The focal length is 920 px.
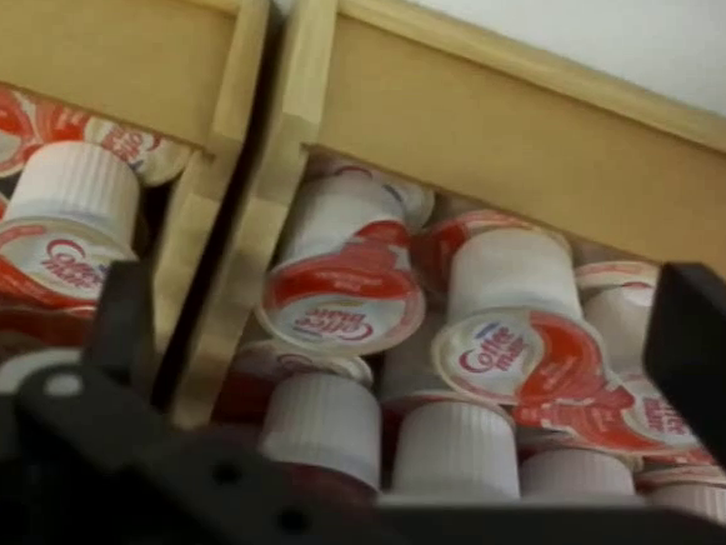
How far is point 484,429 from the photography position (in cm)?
21.8

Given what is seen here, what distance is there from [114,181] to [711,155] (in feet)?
0.451

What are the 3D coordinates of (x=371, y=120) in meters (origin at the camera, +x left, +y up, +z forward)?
(-0.002, 0.030, 0.181)

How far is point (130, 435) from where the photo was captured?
0.338ft

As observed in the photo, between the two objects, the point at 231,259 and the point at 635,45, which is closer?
the point at 231,259

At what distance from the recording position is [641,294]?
0.212 meters

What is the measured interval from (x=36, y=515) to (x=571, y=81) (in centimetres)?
15.2

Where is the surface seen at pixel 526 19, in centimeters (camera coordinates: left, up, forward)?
(-3.6, 5.7, 20.9)

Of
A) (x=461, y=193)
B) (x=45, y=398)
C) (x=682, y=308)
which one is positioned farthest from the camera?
(x=461, y=193)

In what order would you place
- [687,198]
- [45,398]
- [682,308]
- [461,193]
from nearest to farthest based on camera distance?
[45,398] → [682,308] → [461,193] → [687,198]

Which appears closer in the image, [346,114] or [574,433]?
[346,114]

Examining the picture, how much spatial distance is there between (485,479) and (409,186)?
0.069 m

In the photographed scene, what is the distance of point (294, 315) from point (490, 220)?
4.7 cm

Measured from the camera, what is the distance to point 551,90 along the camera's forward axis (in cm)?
21.3

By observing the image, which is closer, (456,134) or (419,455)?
(456,134)

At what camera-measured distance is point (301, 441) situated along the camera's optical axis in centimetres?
20.4

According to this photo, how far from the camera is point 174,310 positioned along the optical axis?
19.6 centimetres

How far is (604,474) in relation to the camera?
23.2cm

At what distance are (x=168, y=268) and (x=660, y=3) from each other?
0.120m

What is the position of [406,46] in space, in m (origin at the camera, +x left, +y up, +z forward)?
(-0.009, 0.049, 0.200)

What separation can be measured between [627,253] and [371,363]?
62 millimetres

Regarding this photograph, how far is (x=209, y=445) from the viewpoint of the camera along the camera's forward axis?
96 mm

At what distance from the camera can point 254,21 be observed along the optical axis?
199 mm
